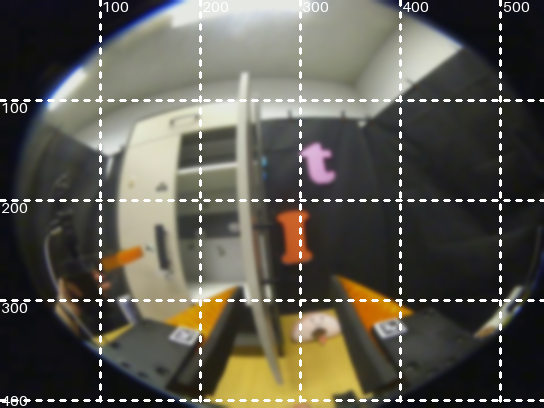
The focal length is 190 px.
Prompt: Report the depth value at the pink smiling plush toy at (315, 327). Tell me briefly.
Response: That's 0.615 meters.

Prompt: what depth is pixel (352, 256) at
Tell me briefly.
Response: Looks like 0.932 meters.

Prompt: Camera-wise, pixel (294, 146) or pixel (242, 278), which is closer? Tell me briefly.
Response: It's pixel (242, 278).

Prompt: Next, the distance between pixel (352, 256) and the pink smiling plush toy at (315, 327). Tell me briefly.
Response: Around 0.505 meters.

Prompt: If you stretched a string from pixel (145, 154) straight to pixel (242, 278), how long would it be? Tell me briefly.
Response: roughly 0.720 meters

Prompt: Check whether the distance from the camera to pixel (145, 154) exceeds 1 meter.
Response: no

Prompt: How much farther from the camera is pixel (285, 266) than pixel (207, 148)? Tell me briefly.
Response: Pixel (285, 266) is 0.262 meters farther back.

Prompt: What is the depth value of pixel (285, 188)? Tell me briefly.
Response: 1.050 meters or so.

